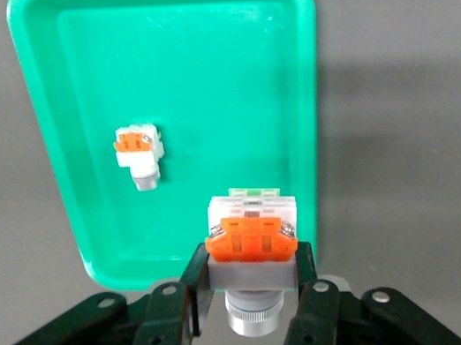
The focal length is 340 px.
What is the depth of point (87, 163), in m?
0.365
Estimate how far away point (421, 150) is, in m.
0.352
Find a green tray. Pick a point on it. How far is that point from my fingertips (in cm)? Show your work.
Where the fingertips would meet: at (254, 276), depth ≈ 16.4 cm
Green tray: at (200, 55), depth ≈ 32.4 cm
Forward = object depth - fingertip depth = 32.4 - 16.4 = 16.0 cm
Right of the fingertips ≈ -6.2 cm
Down from the fingertips ≈ -15.0 cm
Total distance = √(forward² + right² + down²) = √(16.0² + (-6.2)² + (-15.0)²) = 22.8 cm
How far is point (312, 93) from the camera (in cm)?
30.6
